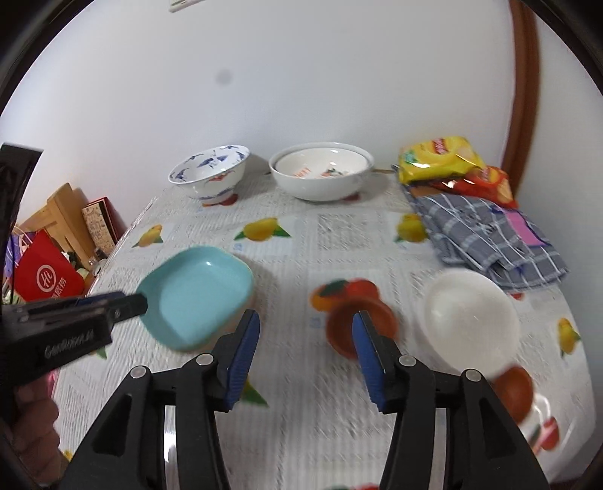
| distance from pixel column 454, row 320 to pixel column 118, row 184 (mm) | 913 |
| distance from camera to pixel column 204, row 77 (mm) | 373 |
| range to pixel column 369, row 118 (mm) | 442 |
| pixel column 434, row 327 or pixel column 340, row 158 nearer camera | pixel column 434, row 327 |
